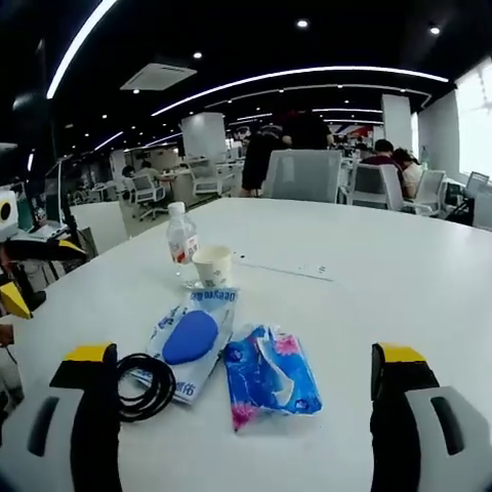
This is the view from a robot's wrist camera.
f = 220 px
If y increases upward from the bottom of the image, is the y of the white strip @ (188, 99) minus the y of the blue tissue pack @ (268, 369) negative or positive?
positive
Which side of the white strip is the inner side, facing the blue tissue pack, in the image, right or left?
right
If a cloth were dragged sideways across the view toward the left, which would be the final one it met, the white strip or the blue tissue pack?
the white strip
